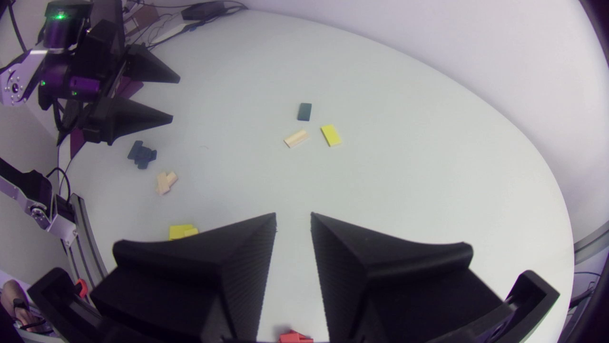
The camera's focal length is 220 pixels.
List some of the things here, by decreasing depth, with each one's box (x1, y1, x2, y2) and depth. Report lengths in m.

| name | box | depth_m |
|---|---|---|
| beige wooden block | [284, 130, 309, 148] | 0.366 |
| yellow block | [321, 124, 342, 147] | 0.362 |
| beige wooden block | [157, 172, 170, 195] | 0.319 |
| yellow block | [169, 224, 194, 240] | 0.282 |
| black plastic part | [123, 44, 180, 83] | 0.216 |

